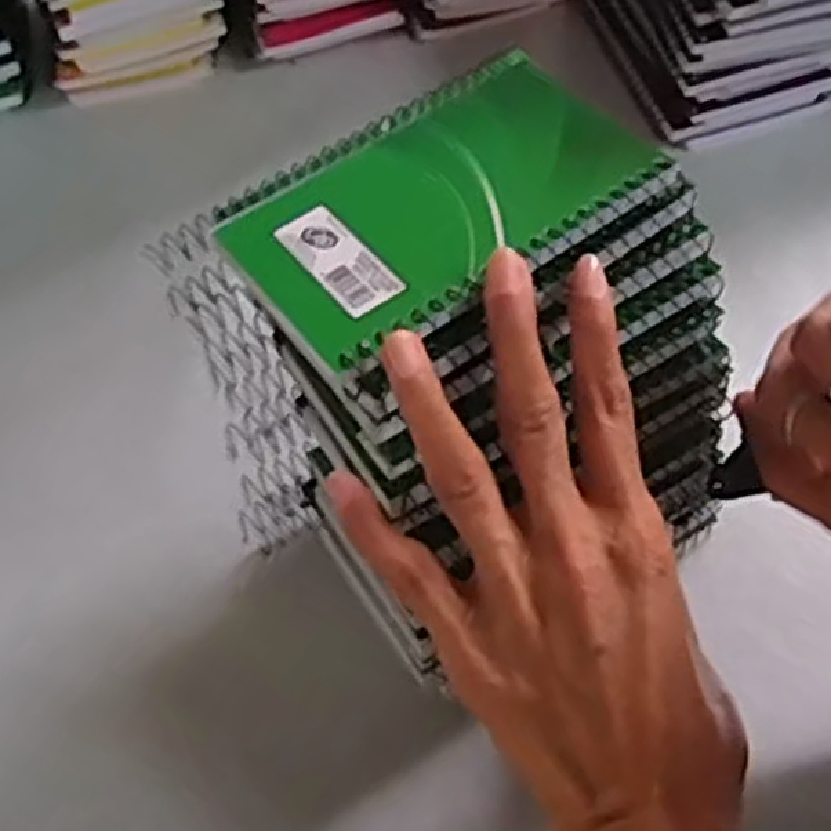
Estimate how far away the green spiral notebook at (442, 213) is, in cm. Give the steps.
Edge pixels: (268, 309), (602, 112)
True size ≈ 12.7 cm
Apparent size = √((602 - 268)² + (309 - 112)²) = 388 px
Focal length ≈ 1060 px
Distance from the camera = focal length · true size / apparent size = 1060 · 12.7 / 388 = 34.7 cm
